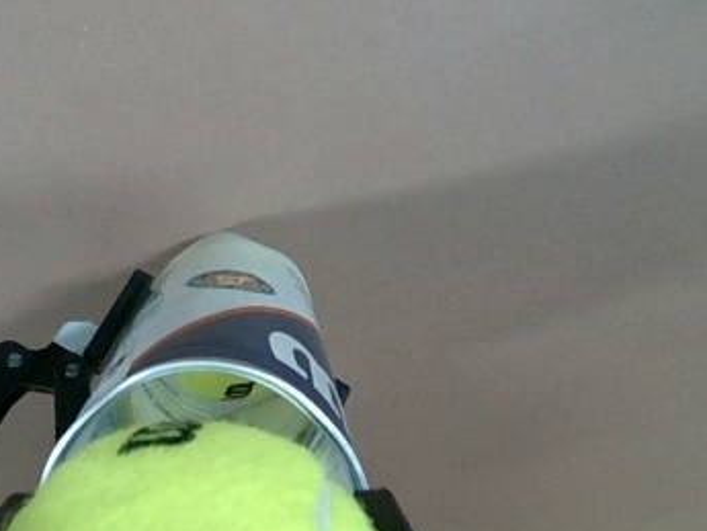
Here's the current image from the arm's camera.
Of the surface at (230, 324) and the surface at (703, 23), the more remote from the camera is the surface at (703, 23).
The camera sees the surface at (146, 472) at a depth of 139 mm.
In camera coordinates, the surface at (363, 244) has a depth of 381 mm.
A string stretched from the surface at (60, 62) to the surface at (703, 23) would measure 291 mm.
The z-distance from the camera to the surface at (60, 62) is 336 mm.
